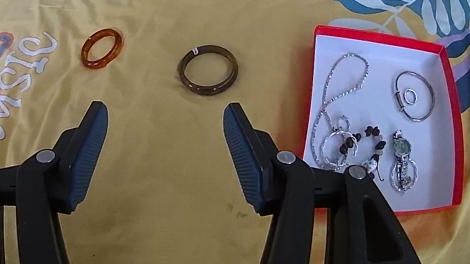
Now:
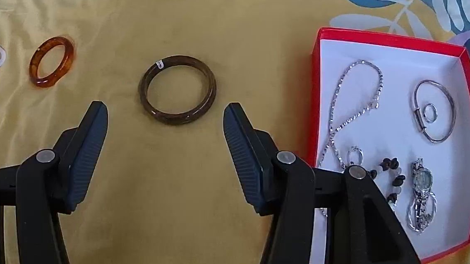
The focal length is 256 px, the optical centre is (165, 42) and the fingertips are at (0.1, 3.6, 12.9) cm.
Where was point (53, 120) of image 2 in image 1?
[106, 93]
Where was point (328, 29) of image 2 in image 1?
[323, 27]
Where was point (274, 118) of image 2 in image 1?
[280, 92]
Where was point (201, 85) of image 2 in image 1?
[226, 67]
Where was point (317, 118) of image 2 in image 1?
[311, 94]
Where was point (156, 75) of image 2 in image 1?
[192, 59]
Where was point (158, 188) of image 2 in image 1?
[192, 141]
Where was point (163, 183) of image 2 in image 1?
[195, 137]
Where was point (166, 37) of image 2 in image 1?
[200, 32]
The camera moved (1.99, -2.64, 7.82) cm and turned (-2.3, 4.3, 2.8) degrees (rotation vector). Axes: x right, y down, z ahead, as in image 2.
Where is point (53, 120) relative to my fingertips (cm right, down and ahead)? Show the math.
In image 1: (106, 93)
Lens distortion: too large to triangulate
Depth ≈ 25.4 cm
Right of the camera ≈ -12.3 cm
Down from the camera ≈ 8.6 cm
From the fingertips = (right, down, depth) - fingertips = (-12.3, 8.6, 25.4) - (0.1, 3.6, 12.9) = (-12.4, 5.0, 12.5) cm
Would the fingertips close on that exact spot? no
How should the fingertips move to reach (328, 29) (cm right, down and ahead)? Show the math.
In image 1: (323, 27)
Lens distortion: too large to triangulate
Depth ≈ 19.6 cm
Right of the camera ≈ 14.6 cm
Down from the camera ≈ -1.1 cm
From the fingertips = (right, down, depth) - fingertips = (14.6, -1.1, 19.6) - (0.1, 3.6, 12.9) = (14.5, -4.7, 6.7) cm
Would the fingertips close on that exact spot? no
